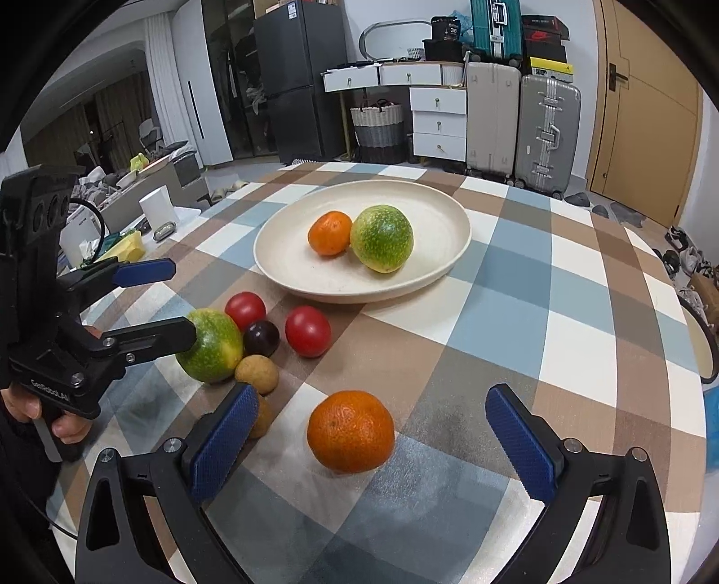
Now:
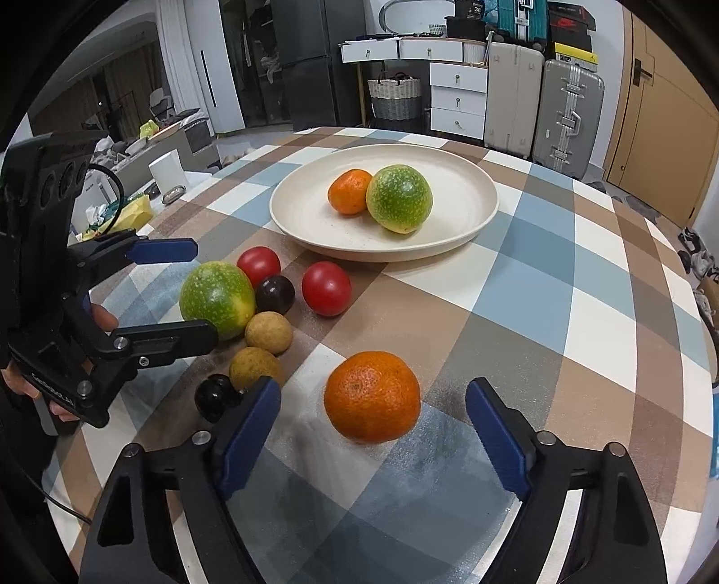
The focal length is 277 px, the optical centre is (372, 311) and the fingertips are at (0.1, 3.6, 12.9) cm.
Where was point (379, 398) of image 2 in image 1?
[354, 433]
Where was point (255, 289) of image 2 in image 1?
[243, 333]
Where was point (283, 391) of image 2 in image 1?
[271, 428]
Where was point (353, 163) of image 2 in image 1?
[333, 202]
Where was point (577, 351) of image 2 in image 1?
[552, 375]
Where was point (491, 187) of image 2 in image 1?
[464, 218]
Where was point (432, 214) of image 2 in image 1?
[414, 251]
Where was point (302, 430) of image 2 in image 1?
[290, 462]
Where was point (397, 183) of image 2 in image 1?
[379, 223]
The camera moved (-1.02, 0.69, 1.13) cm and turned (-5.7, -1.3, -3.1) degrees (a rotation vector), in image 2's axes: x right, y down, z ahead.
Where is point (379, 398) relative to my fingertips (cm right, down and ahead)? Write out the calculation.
Same point in image 1: (354, 433)
Lens distortion: too large to triangulate
Depth ≈ 9.8 cm
Right of the camera = (x − centre x) × depth ÷ focal length = (379 − 372) × 9.8 ÷ 277 = 0.2 cm
Down from the camera = (y − centre y) × depth ÷ focal length = (398 − 311) × 9.8 ÷ 277 = 3.1 cm
From the fingertips = (right, down, depth) − fingertips = (0.2, 3.1, 9.8) − (0.1, 3.6, 12.9) = (0.1, -0.5, -3.1) cm
Would closing now pinch that exact spot? maybe
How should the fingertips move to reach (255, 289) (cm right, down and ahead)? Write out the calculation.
Same point in image 1: (243, 333)
Lens distortion: too large to triangulate
Depth ≈ 16.2 cm
Right of the camera ≈ -7.3 cm
Down from the camera ≈ -1.4 cm
From the fingertips = (right, down, depth) − fingertips = (-7.3, -1.4, 16.2) − (0.1, 3.6, 12.9) = (-7.4, -5.0, 3.3) cm
Would closing now pinch that exact spot? no
